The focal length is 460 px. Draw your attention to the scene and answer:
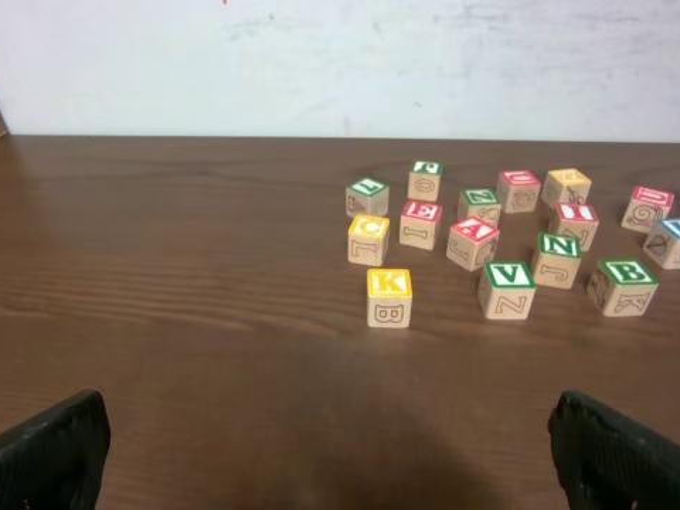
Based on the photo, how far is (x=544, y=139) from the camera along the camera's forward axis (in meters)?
0.593

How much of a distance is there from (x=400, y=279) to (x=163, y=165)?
0.370 metres

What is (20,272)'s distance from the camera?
0.389 metres

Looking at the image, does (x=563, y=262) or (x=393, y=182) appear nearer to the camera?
(x=563, y=262)

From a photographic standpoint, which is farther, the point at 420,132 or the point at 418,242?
the point at 420,132

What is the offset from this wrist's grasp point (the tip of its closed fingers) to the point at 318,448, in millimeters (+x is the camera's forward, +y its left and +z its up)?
(162, 8, -75)

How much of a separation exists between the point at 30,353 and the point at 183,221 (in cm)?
18.2

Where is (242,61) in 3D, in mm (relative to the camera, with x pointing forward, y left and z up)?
(567, 121, 241)

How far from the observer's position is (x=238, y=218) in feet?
1.487

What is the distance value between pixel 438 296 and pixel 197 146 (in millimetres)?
400

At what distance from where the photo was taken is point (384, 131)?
0.605 metres

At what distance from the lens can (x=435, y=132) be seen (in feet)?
1.969

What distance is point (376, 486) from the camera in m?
0.239

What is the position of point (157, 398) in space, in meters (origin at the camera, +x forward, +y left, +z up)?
(0.284, 0.114, -0.090)

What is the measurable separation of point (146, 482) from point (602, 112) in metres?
0.610

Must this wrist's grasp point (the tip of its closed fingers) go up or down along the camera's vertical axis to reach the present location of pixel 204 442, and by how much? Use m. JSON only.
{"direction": "down", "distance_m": 0.074}

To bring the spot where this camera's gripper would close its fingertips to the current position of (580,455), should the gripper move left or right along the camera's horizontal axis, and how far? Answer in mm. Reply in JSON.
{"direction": "right", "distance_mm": 49}

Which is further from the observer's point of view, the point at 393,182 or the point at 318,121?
the point at 318,121

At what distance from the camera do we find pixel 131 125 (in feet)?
2.071

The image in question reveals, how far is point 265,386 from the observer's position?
0.291 metres

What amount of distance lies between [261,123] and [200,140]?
8.6cm

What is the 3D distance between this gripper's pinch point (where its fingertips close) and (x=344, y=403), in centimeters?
19.5

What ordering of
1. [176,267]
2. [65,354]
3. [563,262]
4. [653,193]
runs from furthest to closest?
[653,193] > [176,267] > [563,262] > [65,354]

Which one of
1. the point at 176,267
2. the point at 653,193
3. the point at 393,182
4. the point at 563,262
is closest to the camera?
the point at 563,262

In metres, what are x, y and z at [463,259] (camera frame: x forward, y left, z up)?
(0.380, -0.101, -0.004)

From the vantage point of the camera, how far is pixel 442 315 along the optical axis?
0.341 meters
